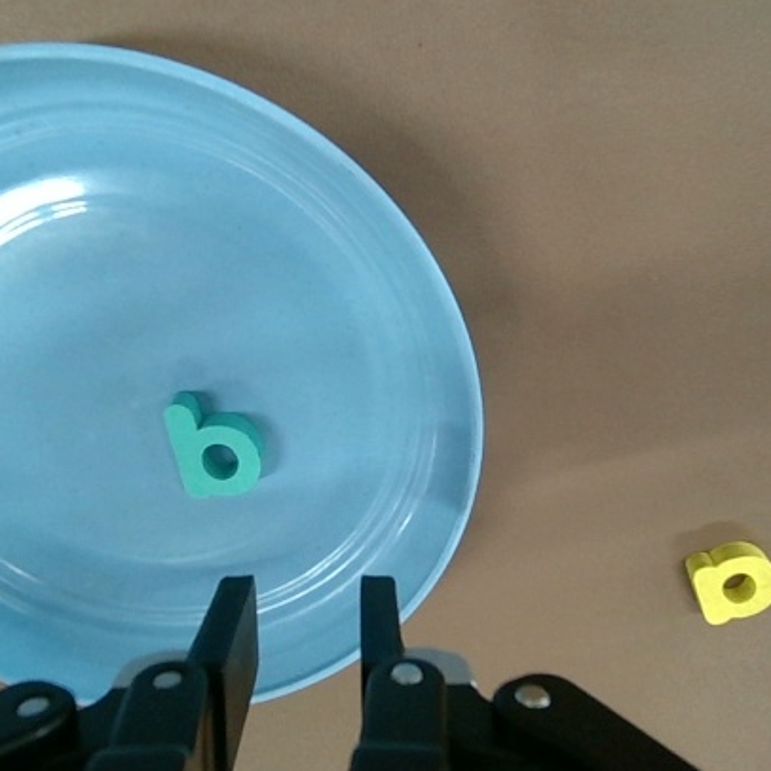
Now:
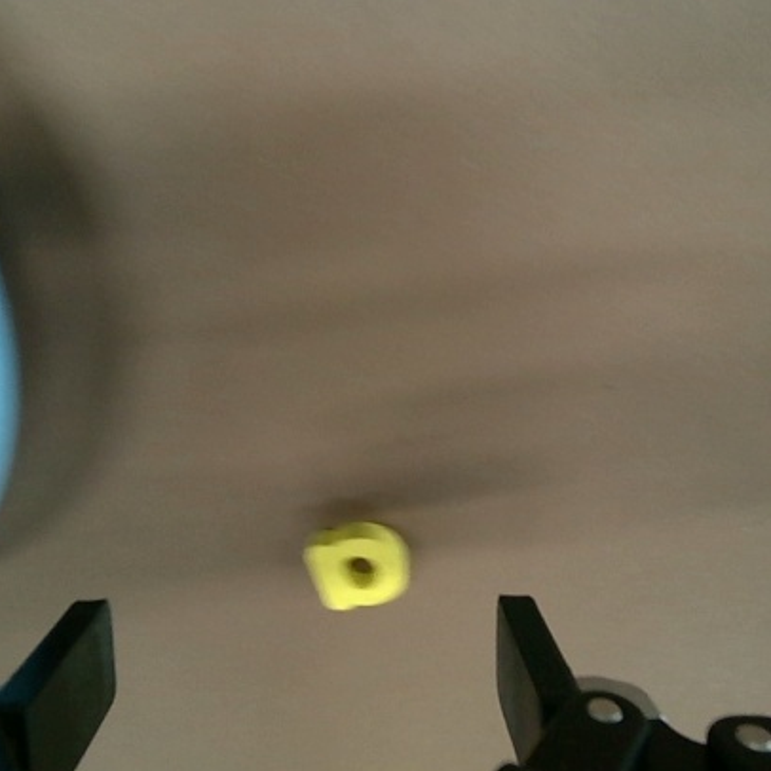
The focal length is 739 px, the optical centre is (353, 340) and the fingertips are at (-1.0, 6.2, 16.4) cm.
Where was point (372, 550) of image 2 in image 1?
[747, 566]
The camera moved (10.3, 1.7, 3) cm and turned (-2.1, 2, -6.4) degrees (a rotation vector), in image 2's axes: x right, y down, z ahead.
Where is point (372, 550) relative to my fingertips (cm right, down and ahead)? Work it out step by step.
In image 1: (747, 566)
Lens distortion: small
Without the rotation = (747, 566) rotated by (2.1, -2, 6.4) degrees = (685, 573)
Disparity in x = 685 − 372 = 313 px
Pixels from centre = 685 − 353 = 332 px
Depth = (focal length × move right − pixels from centre × move ahead) ÷ disparity = (739 × 10.3 − 332 × 3) ÷ 313 = (7611.7 − 996) ÷ 313 = 6615.7 ÷ 313 = 21.1 cm
Right of the camera = (x − centre x) × depth ÷ focal length = (372 − 353) × 21.1 ÷ 739 = 0.5 cm
Down from the camera = (y − centre y) × depth ÷ focal length = (550 − 340) × 21.1 ÷ 739 = 6.0 cm
From the fingertips = (right, down, depth) − fingertips = (0.5, 6.0, 21.1) − (-1.0, 6.2, 16.4) = (1.5, -0.2, 4.7) cm
Would closing now pinch that exact spot? no
